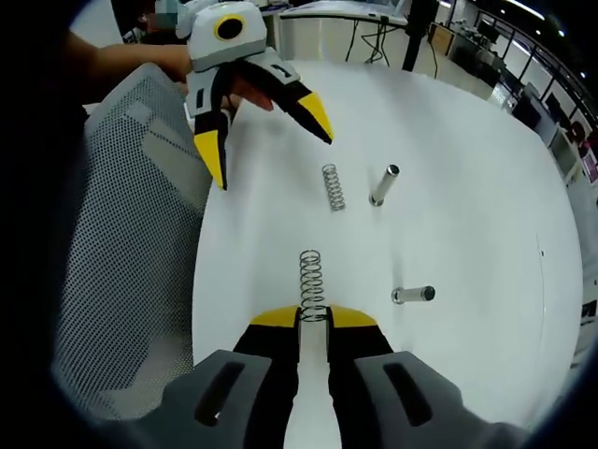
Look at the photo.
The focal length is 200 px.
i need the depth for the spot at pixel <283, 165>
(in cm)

23.4 cm from the camera.

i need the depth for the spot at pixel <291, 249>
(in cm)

19.3 cm from the camera.

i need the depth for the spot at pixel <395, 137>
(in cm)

25.0 cm from the camera.

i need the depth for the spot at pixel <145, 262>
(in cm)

15.6 cm from the camera.

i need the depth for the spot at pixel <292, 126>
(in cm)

26.1 cm from the camera.

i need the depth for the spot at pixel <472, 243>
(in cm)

18.4 cm from the camera.

